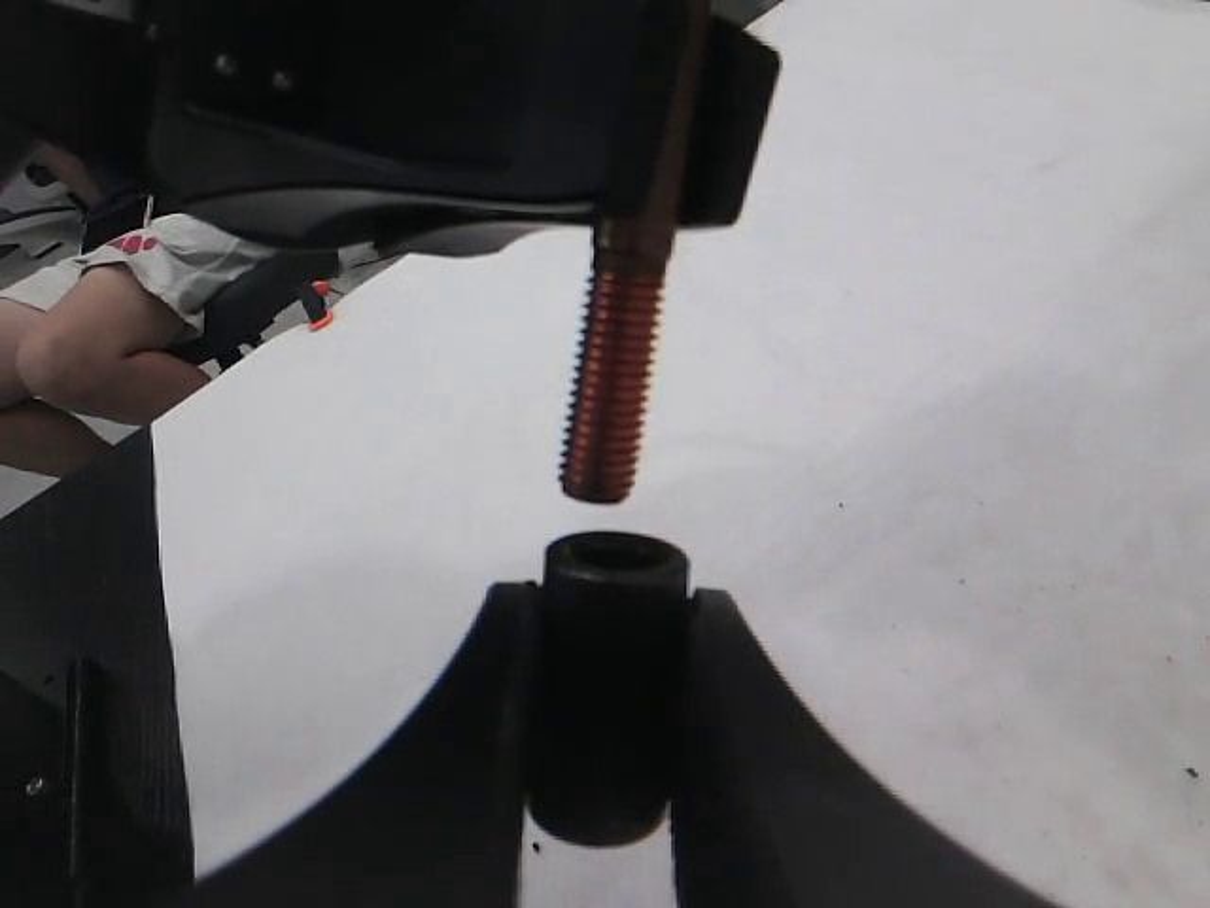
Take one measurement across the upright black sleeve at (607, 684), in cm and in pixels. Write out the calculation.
Actual span ~ 3.7 cm
Opposite edges: (590, 847), (623, 534)
Span in the image = sqrt((623 - 590)**2 + (847 - 534)**2) = 315 px
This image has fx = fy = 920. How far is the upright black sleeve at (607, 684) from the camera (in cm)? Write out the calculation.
Distance = focal length * actual span / span in the image = 920 * 3.7 / 315 = 10.8 cm
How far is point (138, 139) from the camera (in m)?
0.126
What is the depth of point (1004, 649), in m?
0.271
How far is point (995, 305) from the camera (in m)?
0.370
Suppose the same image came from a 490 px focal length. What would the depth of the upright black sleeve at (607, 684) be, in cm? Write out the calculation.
Distance = focal length * actual span / span in the image = 490 * 3.7 / 315 = 5.8 cm
